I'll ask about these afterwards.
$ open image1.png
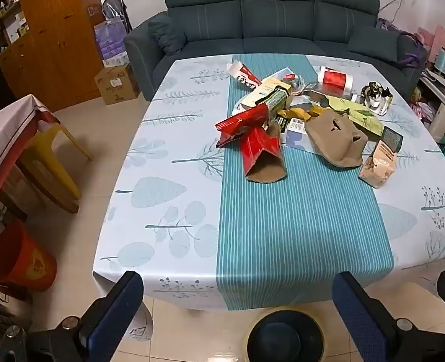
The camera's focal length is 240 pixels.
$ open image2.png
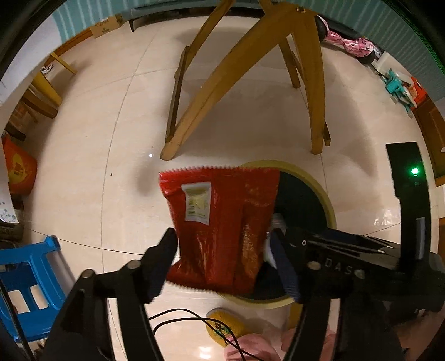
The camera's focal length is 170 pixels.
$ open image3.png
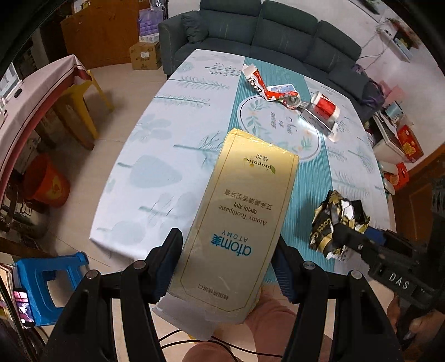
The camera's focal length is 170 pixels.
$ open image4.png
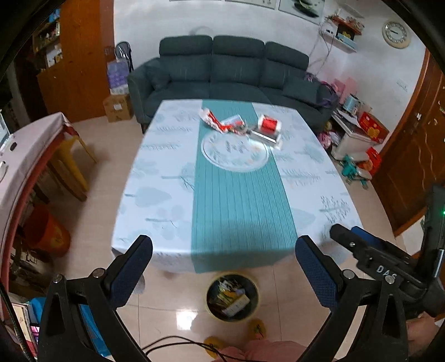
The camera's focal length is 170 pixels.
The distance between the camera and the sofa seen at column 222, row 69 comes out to 155.5 centimeters.
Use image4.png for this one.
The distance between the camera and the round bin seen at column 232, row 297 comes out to 71.8 centimeters.
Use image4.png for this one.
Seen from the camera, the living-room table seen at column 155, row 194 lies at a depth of 37.9 centimeters.
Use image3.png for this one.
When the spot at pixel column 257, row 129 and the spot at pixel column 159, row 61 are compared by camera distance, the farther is the spot at pixel column 159, row 61.
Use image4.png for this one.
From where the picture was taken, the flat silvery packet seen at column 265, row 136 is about 52.2 centimeters away.
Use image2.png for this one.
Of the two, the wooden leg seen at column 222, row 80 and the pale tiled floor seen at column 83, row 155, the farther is the pale tiled floor.
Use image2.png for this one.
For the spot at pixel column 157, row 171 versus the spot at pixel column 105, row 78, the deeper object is the spot at pixel column 105, row 78.
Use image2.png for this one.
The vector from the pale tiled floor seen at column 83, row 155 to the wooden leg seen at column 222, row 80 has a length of 64.3 centimeters.
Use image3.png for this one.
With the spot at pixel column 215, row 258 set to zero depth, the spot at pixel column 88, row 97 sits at 111.4 centimeters.
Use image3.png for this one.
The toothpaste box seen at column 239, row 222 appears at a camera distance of 9.0 centimeters.
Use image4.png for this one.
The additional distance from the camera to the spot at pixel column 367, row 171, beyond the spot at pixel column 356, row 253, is 127.0 centimeters.
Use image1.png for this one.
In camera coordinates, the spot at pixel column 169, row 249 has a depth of 28.1 centimeters.
